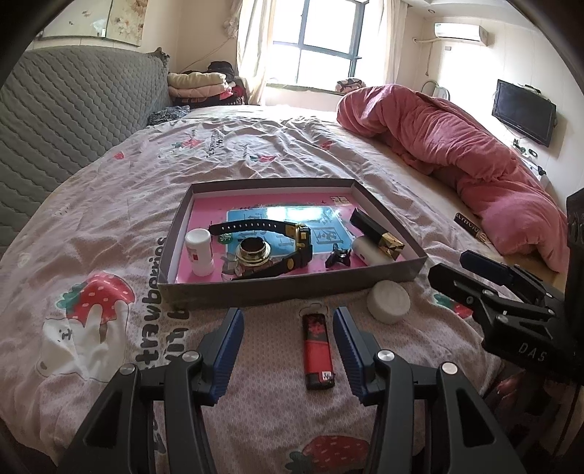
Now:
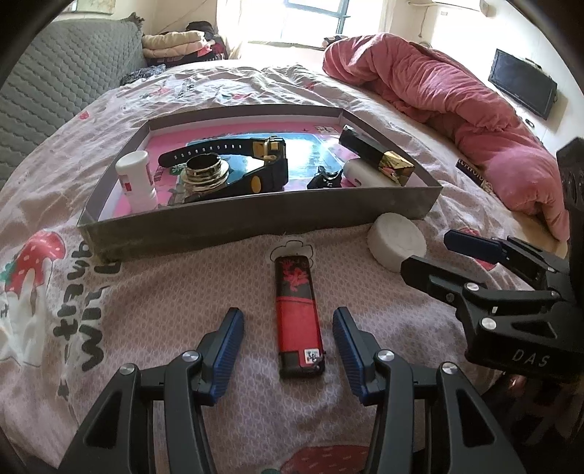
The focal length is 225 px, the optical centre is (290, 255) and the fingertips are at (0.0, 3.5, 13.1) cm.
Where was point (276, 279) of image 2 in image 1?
[303, 329]
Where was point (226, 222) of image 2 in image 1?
[271, 291]
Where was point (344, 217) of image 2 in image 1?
[351, 286]
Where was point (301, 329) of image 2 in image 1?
[320, 360]
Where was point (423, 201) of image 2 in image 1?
[412, 268]
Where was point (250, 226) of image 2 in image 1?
[286, 294]
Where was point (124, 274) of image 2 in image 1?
[193, 320]
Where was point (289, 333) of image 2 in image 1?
[312, 362]
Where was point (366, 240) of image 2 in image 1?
[366, 301]
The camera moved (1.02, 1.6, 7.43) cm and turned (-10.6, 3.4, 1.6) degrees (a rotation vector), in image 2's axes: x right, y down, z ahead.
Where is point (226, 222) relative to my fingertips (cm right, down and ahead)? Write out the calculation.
Match in image 1: (271, 291)
Lens distortion: too large to triangulate
Depth by eye ~ 13.4 cm
Right of the camera = (x - centre x) * depth / focal length = (226 - 290) * 13.4 / 225 = -3.8 cm
Down from the camera = (y - centre y) * depth / focal length = (222 - 255) * 13.4 / 225 = -2.0 cm
Offset = (right, down, depth) - fingertips = (-3.8, -2.0, 13.4) - (0.0, 3.5, 13.1) = (-3.8, -5.5, 0.3) cm
Between the fingers? no
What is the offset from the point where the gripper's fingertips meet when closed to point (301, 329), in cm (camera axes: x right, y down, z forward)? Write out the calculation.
Match in image 1: (320, 360)
Lens distortion: too large to triangulate
Depth by eye ~ 11.4 cm
Right of the camera ~ 0.6 cm
Down from the camera ~ 3.9 cm
Offset = (right, down, depth) - fingertips = (0.6, 3.9, 11.4) - (0.0, 3.5, 13.1) = (0.6, 0.4, -1.7) cm
Between the fingers? yes
